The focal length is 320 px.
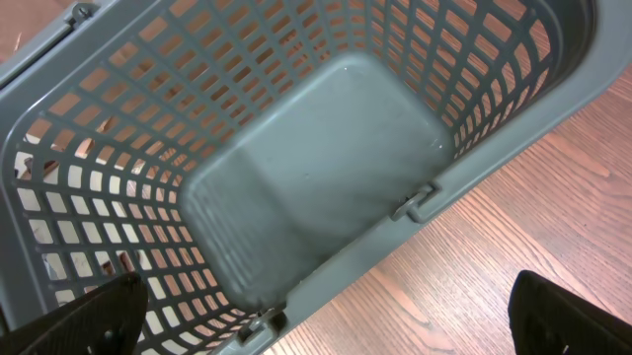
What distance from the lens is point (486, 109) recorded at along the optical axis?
305 mm

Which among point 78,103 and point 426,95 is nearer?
point 78,103

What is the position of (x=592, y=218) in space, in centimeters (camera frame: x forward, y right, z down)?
(38.1, 33.1, 4.8)

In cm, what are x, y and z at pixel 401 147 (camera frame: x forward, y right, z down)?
(43.7, 11.5, -4.3)

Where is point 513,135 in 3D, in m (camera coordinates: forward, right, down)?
(0.157, 0.097, -0.021)

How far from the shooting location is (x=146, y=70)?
1.040 feet

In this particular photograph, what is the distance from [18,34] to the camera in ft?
1.97

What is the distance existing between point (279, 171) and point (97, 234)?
232mm

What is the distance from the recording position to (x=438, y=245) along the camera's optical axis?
16.02 inches

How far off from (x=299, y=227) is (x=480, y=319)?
250 mm

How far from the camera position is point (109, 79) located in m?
0.30

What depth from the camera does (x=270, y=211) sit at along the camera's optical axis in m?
0.46

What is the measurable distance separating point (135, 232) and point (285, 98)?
264mm

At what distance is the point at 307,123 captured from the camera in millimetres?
470

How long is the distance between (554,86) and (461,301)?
306 millimetres

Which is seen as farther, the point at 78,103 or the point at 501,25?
the point at 78,103

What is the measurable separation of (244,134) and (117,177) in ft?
0.57

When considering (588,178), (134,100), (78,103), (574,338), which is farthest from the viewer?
(588,178)

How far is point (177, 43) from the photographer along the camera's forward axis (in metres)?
0.32

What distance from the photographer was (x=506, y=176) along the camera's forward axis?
0.41m

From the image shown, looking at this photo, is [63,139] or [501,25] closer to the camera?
[501,25]

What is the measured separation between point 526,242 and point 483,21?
27.5cm

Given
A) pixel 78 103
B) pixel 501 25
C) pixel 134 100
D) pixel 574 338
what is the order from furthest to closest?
pixel 134 100, pixel 78 103, pixel 501 25, pixel 574 338
